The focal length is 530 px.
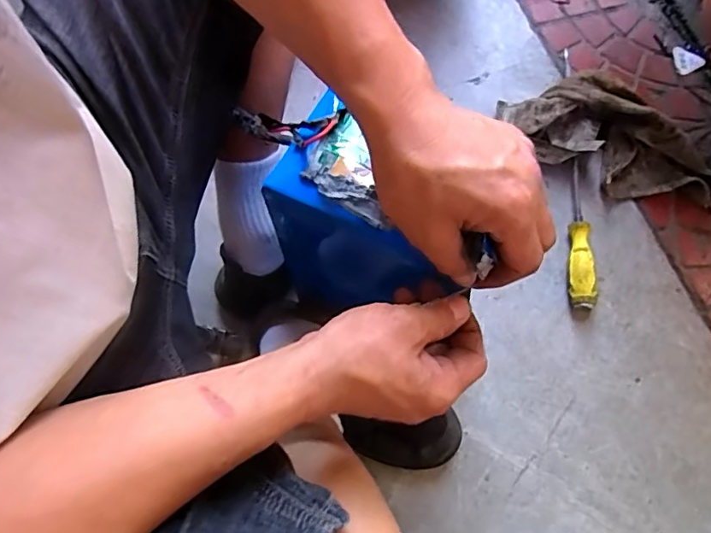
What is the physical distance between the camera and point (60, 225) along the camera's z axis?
0.302 m

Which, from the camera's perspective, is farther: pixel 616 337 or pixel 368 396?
pixel 616 337

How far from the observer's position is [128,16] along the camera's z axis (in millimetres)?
417

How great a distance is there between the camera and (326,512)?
321 millimetres

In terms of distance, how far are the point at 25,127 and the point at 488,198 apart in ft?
0.836

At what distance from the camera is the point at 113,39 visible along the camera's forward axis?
0.418 meters

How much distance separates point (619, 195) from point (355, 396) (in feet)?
1.971

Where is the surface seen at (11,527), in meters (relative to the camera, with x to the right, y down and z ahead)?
(-0.164, 0.125, 0.254)

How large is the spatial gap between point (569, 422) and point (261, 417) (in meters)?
0.496

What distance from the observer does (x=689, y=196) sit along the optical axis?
2.483 feet

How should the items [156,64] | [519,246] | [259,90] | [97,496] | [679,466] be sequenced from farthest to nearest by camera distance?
[679,466]
[259,90]
[156,64]
[519,246]
[97,496]

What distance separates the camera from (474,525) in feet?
2.060

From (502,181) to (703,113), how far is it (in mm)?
718

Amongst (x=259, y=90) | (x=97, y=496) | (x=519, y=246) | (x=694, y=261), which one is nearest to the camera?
(x=97, y=496)

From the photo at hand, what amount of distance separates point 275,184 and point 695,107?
74.3 centimetres

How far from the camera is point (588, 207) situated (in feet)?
2.465

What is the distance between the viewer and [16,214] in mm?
283

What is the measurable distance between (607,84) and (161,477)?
0.769 m

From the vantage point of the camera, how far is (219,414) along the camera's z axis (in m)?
0.302

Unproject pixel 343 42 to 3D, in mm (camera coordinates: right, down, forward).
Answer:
(-6, -121, 287)

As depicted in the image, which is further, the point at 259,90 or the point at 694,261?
the point at 694,261

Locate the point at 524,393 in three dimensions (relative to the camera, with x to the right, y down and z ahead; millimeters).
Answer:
(213, 161, 674)
